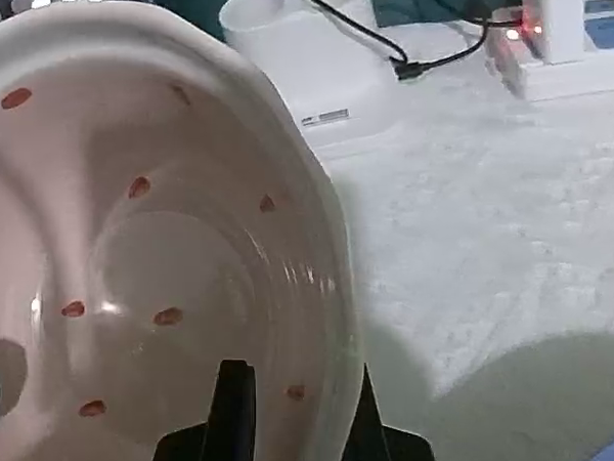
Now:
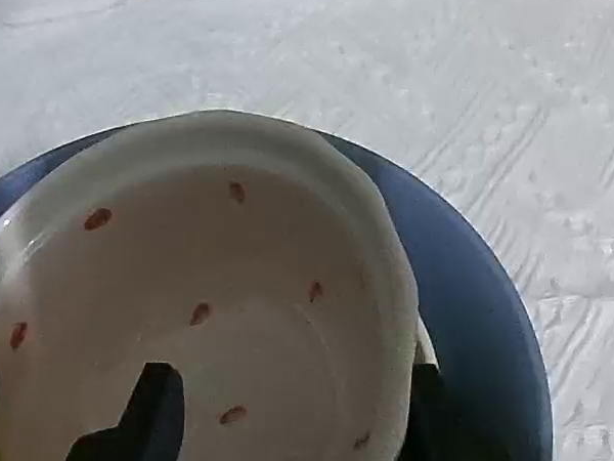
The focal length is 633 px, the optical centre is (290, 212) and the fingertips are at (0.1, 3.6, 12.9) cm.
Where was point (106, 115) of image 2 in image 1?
[446, 293]
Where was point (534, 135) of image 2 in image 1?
out of view
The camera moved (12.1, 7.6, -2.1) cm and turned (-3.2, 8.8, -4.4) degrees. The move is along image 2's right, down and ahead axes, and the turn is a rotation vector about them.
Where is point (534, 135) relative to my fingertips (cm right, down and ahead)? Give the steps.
Same point in image 1: out of view, so can't triangulate
Depth ≈ 27.7 cm
Right of the camera ≈ 11.4 cm
Down from the camera ≈ -3.6 cm
From the fingertips = (right, down, depth) − fingertips = (11.4, -3.6, 27.7) − (0.1, 3.6, 12.9) = (11.3, -7.2, 14.8) cm
Between the fingers? no
